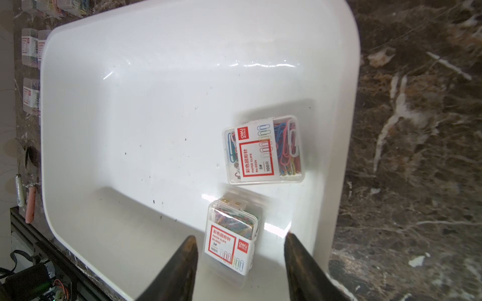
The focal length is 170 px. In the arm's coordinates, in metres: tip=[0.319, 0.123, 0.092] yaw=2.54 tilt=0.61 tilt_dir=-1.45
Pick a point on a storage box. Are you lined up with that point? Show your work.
Storage box: at (130, 117)
Spot straight below the gripper: (274, 203)
Gap right in the image ≈ -0.210 m
Gap up in the image ≈ 0.091 m
Image right, in the arm's axes = (cos(yaw), sin(yaw)) = (cos(2.54), sin(2.54)) = (-0.824, 0.566)
Image up, in the arm's axes = (-sin(yaw), cos(yaw)) = (-0.566, -0.824)
Move = gap right · image right + gap up · image up = -0.210 · (-0.824, 0.566) + 0.091 · (-0.566, -0.824) = (0.122, -0.194) m
Target = tip + move = (0.319, 0.123) + (0.122, -0.194) = (0.441, -0.071) m
Length of the move = √(0.122² + (-0.194)²) = 0.229 m
Lined up (within 0.02 m)? 0.229 ≥ 0.02, so no
